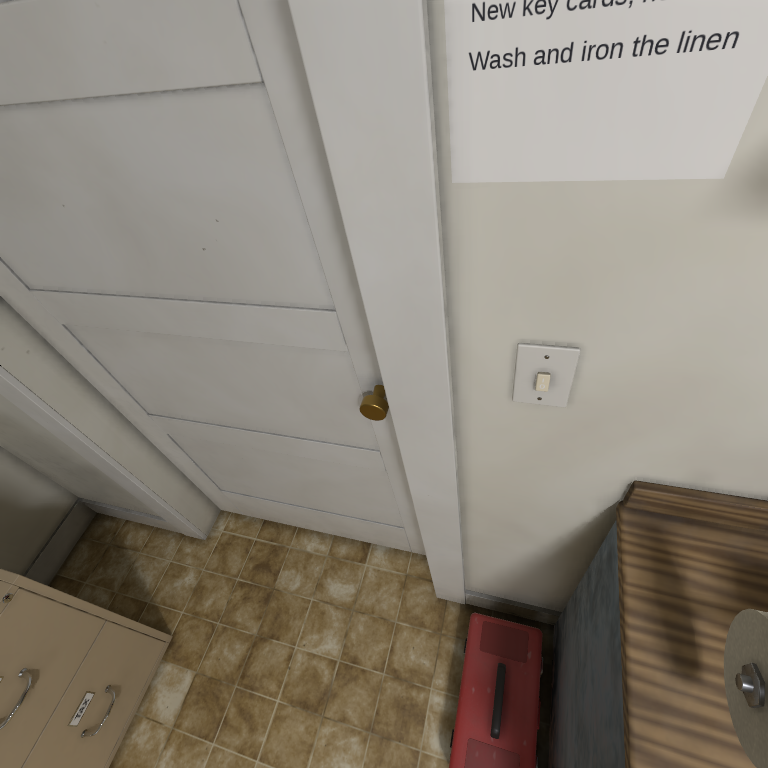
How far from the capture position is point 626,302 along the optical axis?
0.47 meters

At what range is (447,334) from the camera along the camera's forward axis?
56.5 cm

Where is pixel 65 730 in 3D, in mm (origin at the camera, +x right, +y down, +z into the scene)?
(-865, 941, 1236)

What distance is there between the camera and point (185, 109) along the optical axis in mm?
560

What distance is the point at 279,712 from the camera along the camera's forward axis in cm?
141.9

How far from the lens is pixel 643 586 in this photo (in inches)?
26.98

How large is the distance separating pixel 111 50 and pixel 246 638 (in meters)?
1.65

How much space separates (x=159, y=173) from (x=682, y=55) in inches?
24.62

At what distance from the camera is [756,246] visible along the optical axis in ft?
1.29

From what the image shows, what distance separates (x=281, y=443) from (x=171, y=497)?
660 millimetres

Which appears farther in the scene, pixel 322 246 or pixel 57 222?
pixel 57 222

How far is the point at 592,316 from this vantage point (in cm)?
49.8

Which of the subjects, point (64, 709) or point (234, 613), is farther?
point (234, 613)

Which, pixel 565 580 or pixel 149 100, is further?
pixel 565 580

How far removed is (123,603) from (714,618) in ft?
6.13

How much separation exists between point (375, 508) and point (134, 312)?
2.888ft

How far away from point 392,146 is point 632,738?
0.75m

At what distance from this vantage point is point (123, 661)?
140.6cm

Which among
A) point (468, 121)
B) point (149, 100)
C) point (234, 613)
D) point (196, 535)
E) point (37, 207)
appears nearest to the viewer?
point (468, 121)

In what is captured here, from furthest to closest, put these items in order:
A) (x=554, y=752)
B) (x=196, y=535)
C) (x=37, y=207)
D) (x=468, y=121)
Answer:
(x=196, y=535) → (x=554, y=752) → (x=37, y=207) → (x=468, y=121)

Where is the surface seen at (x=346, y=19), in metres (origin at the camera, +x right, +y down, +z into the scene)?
(-0.027, -0.264, 0.329)

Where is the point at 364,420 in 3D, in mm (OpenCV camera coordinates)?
(-44, 82, 1028)

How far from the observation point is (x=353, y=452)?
3.786 feet
